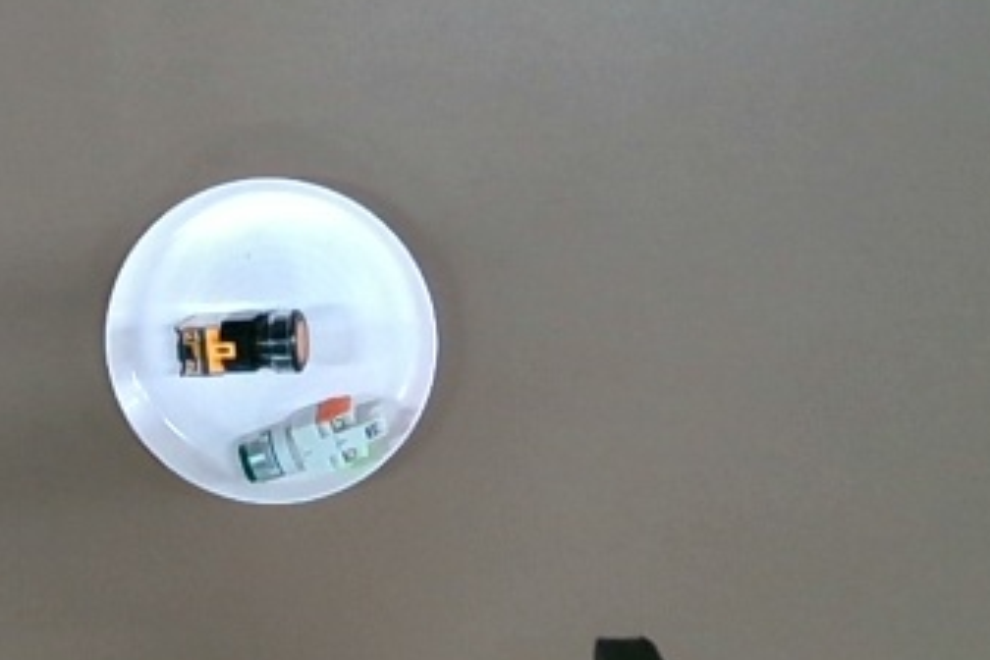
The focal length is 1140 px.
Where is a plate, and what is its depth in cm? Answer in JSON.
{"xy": [251, 246], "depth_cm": 64.1}
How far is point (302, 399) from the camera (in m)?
0.649
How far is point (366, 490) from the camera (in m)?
0.662
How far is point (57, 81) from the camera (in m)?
0.639
